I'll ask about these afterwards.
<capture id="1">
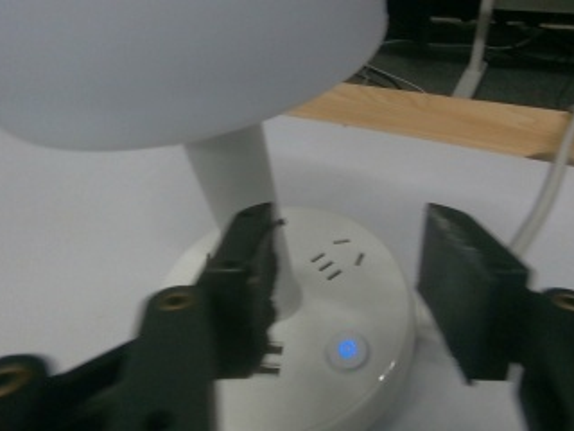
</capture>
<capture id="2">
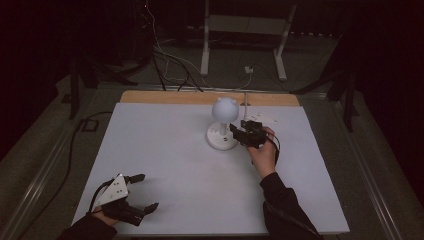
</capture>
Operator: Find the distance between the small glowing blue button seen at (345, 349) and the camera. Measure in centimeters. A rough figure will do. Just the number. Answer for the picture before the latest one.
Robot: 15
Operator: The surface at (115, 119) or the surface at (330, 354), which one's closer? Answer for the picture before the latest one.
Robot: surface at (115, 119)
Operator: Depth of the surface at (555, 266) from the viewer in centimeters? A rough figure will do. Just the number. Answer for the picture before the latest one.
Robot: 19
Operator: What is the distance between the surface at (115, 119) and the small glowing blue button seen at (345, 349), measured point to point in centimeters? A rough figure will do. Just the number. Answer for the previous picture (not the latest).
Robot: 12
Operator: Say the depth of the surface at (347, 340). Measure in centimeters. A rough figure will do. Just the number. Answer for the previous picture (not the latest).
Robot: 15
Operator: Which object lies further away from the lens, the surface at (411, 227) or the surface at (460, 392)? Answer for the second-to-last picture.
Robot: surface at (411, 227)
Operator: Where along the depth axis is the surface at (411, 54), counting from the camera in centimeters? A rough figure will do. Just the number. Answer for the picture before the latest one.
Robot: 169
